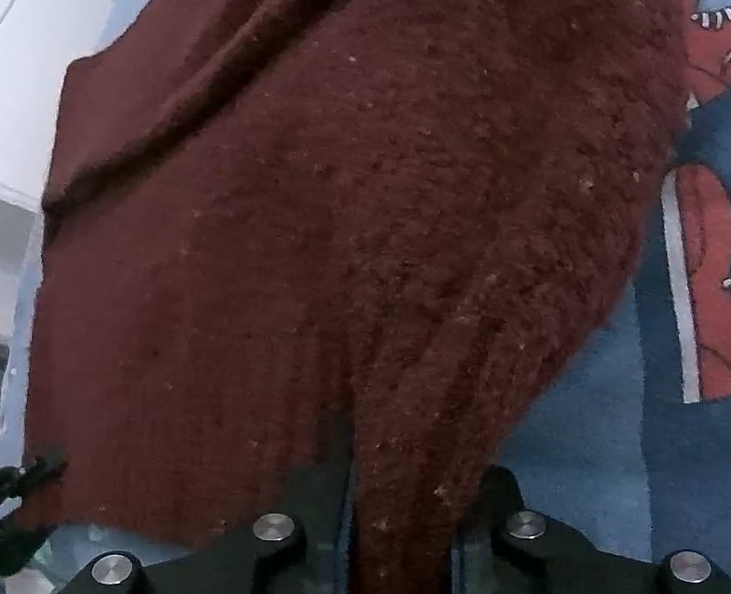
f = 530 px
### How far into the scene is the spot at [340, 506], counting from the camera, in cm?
9 cm

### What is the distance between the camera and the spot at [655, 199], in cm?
9 cm

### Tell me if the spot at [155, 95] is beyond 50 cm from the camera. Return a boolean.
false

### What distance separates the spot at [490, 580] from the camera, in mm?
70 mm

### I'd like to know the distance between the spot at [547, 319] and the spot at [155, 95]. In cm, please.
26 cm

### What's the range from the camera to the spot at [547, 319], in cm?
9 cm

